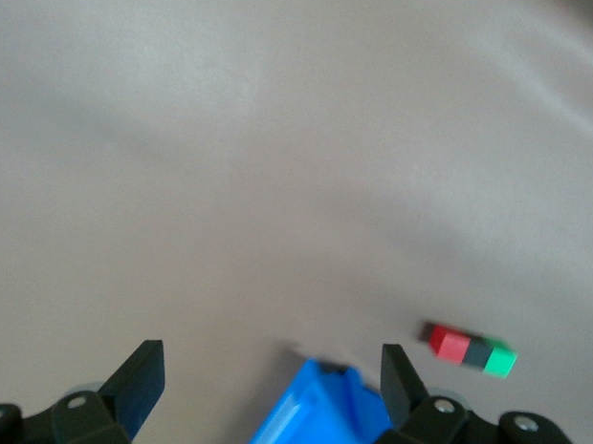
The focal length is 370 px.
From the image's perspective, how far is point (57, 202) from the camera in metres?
0.48

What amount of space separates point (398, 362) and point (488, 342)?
1.411ft

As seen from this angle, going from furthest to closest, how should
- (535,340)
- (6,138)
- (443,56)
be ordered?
1. (535,340)
2. (6,138)
3. (443,56)

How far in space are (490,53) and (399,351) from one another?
42.0 centimetres

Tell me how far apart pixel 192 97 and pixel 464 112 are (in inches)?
12.89

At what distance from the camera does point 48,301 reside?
1.691 ft

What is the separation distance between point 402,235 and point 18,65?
0.52 metres

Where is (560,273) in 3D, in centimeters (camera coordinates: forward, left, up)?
(48.1, -34.7, -6.8)

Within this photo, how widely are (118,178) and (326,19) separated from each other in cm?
32.1

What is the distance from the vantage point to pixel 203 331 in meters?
0.52

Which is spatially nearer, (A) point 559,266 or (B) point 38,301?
(A) point 559,266

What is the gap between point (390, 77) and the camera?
437 mm

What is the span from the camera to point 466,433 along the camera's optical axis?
97mm

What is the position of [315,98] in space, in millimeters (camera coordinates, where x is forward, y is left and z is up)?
(445, -22, 148)

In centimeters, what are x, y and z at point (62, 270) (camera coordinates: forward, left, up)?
(50.5, 32.2, -6.7)

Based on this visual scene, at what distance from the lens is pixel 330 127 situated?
0.45m

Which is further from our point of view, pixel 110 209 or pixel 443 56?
pixel 110 209

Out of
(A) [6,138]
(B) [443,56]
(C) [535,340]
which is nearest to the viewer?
(B) [443,56]

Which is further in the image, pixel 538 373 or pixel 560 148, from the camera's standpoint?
pixel 538 373

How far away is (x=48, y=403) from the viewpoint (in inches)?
21.78

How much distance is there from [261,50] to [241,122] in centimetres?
8.7

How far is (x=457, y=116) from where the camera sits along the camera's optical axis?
0.44 m

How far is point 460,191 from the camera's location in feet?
1.52
